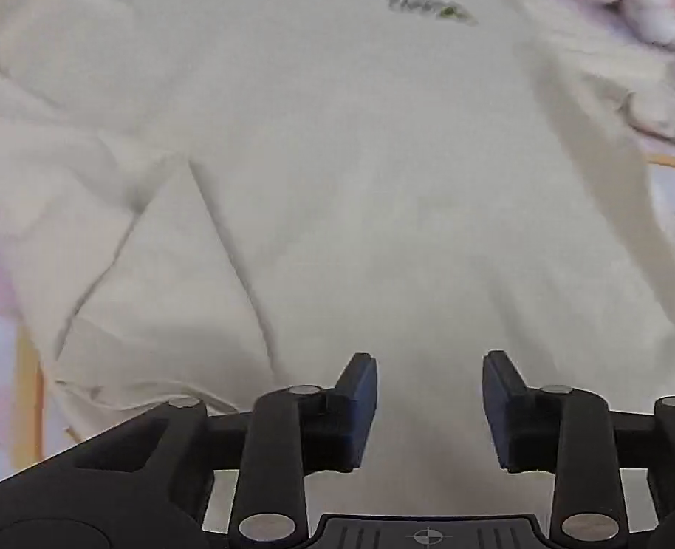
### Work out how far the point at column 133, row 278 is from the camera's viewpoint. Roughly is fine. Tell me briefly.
I'd say 0.22 m.

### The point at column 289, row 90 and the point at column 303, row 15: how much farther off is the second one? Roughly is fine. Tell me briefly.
I'd say 0.05 m.

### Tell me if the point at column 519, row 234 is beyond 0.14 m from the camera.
yes

